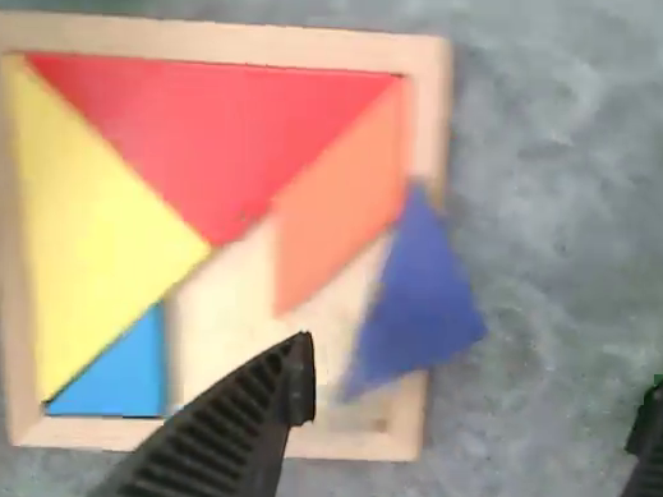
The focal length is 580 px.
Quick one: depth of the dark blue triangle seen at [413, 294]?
17.3cm
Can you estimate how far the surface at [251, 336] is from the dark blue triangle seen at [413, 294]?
5.2cm
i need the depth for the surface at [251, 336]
17.9cm
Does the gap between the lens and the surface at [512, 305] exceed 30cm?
no
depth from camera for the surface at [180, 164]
16.5cm
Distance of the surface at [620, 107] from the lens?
16.7cm
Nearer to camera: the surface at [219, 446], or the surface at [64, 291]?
the surface at [219, 446]
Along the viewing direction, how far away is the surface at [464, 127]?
16.8cm
